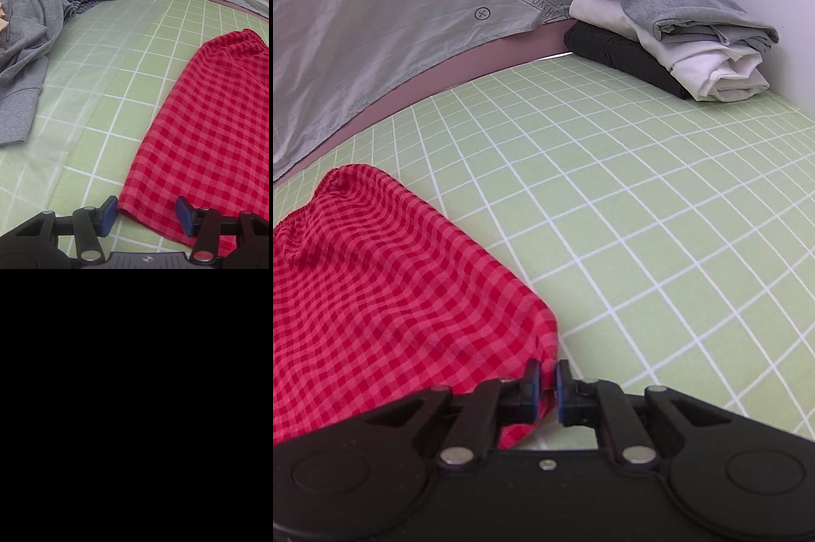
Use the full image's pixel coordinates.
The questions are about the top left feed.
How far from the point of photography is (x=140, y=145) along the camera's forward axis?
0.630 ft

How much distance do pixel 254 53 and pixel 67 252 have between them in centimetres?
37.6

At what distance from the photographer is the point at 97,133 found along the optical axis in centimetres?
19.9

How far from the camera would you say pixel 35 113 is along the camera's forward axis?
0.21m

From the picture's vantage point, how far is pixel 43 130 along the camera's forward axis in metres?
0.20

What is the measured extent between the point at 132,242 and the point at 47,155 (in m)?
0.12

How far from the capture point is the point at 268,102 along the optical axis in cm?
20.7

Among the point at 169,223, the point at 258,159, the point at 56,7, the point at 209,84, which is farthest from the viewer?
the point at 56,7

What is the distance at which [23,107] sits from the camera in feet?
0.68

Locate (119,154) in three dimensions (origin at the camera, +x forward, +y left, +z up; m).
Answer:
(0.187, 0.014, -0.020)

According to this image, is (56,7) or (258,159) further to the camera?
(56,7)

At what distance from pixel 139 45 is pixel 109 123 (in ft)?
0.48

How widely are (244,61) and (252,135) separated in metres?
0.14

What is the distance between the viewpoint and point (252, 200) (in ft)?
0.48

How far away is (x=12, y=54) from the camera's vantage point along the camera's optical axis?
0.22 m

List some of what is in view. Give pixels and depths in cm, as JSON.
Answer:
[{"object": "shorts", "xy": [249, 127], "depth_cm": 19.1}]

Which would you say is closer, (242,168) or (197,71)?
(242,168)

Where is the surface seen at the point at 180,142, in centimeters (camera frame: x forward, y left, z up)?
(18.1, -4.5, -0.7)
